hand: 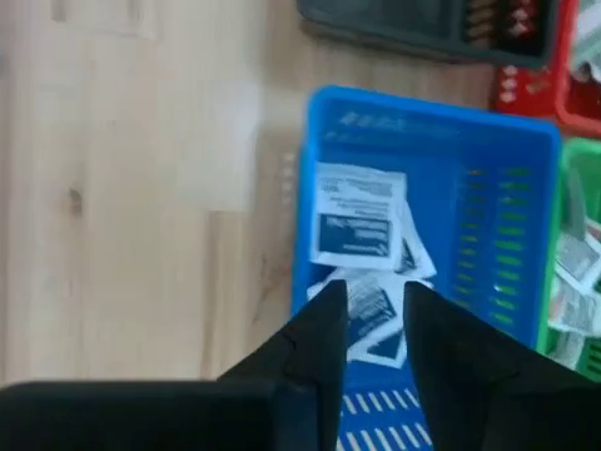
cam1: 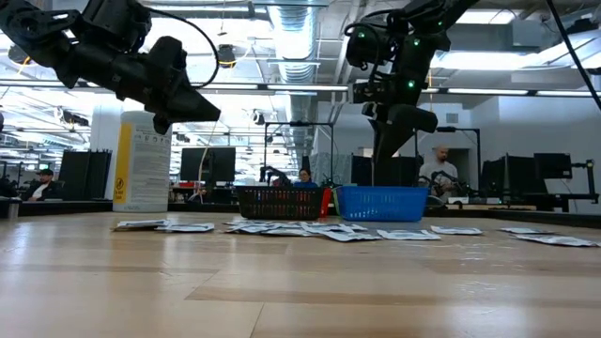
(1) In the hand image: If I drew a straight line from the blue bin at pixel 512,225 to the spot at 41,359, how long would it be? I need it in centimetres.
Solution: 21.5 cm
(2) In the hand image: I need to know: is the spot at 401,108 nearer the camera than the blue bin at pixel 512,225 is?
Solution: yes
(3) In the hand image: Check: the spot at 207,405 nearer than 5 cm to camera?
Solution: yes
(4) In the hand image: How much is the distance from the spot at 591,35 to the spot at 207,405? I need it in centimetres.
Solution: 26.4 cm
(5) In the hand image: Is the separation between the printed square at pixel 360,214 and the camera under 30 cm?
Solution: yes
